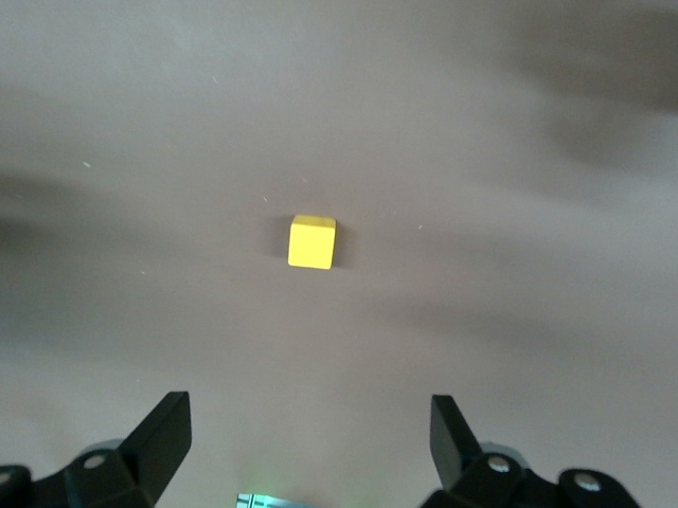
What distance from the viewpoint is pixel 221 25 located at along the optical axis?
0.437 metres

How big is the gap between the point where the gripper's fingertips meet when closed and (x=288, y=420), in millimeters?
485

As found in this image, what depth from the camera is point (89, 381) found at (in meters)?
0.596

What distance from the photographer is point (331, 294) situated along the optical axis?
0.537 meters

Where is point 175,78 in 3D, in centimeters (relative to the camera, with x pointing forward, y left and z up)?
(45.6, 18.7, 19.9)

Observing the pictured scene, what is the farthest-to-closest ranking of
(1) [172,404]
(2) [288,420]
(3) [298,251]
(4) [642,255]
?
(2) [288,420] → (4) [642,255] → (3) [298,251] → (1) [172,404]

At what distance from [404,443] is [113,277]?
47.7 centimetres

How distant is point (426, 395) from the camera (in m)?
0.584

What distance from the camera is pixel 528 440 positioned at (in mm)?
605

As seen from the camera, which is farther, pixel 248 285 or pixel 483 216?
pixel 248 285

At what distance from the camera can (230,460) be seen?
637mm

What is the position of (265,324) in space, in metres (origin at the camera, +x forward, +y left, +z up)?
(0.555, 0.103, -0.093)

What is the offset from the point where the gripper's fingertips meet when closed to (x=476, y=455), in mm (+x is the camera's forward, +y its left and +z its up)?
(-51, -48, 4)

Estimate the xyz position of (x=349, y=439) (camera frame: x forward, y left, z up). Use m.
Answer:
(0.615, -0.011, -0.278)

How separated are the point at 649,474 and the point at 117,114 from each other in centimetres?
89.2

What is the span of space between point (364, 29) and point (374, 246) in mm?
244

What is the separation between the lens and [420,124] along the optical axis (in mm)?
464

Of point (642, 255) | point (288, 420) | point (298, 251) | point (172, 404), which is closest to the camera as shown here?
point (172, 404)

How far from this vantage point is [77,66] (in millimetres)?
455

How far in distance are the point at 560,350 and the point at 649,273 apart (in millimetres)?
146

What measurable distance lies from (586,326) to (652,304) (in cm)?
8.5

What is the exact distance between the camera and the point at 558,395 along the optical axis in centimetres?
57.7

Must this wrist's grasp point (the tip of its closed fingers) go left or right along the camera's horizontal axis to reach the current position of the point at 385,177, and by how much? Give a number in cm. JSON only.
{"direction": "right", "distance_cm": 6.2}

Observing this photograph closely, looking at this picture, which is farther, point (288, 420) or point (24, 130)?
point (288, 420)

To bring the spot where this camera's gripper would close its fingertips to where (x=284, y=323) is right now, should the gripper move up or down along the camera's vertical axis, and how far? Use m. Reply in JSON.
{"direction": "down", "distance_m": 0.032}

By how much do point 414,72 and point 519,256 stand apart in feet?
0.839

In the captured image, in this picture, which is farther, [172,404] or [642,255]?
[642,255]
